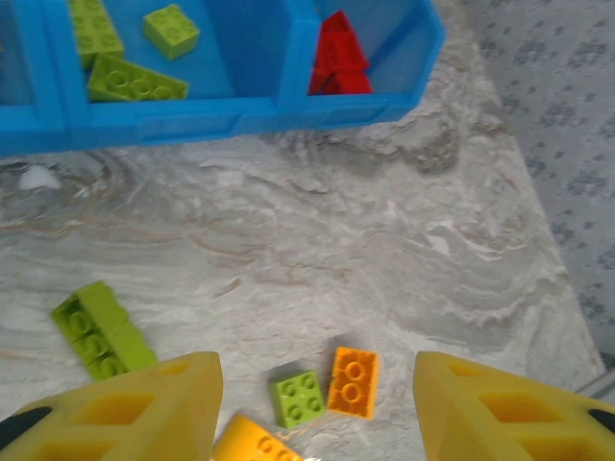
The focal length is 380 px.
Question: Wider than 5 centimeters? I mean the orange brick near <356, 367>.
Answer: No.

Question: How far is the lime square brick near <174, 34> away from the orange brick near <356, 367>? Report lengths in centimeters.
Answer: 30

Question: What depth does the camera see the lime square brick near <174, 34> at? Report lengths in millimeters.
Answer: 305

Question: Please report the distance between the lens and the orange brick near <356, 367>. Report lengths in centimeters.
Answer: 29

